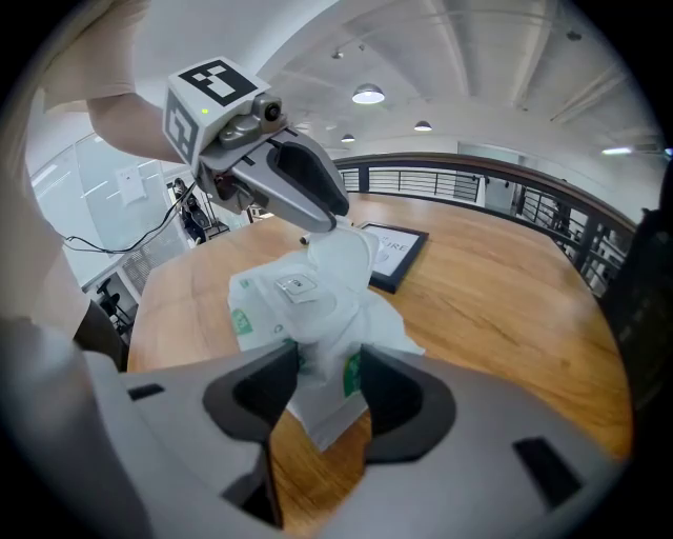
The depth of the lid at [342, 253] is 14 cm.
Subtracting the depth of the spot at pixel [305, 312] from that of the spot at pixel [317, 122] gives 368 cm.
Depth comparison of the spot at pixel [379, 268] and the spot at pixel [386, 354]: the farther is the spot at pixel [379, 268].
Out of the spot at pixel [269, 290] and the spot at pixel [186, 282], the one further from the camera is the spot at pixel [186, 282].
The spot at pixel [427, 176] has a depth from the camera of 432 cm.
